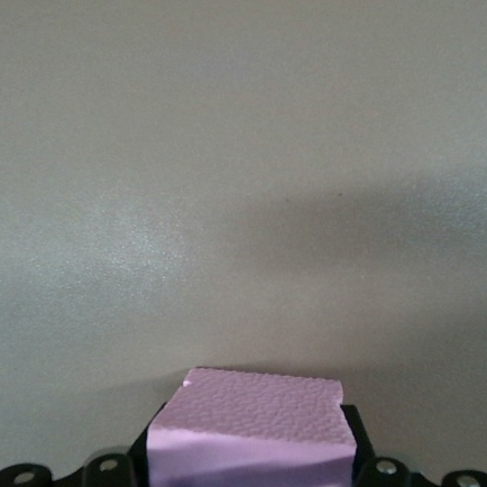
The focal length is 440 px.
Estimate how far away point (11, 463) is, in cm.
17.7
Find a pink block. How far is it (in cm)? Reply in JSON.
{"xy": [251, 451], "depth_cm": 11.4}
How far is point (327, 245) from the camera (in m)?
0.17
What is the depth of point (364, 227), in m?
0.17
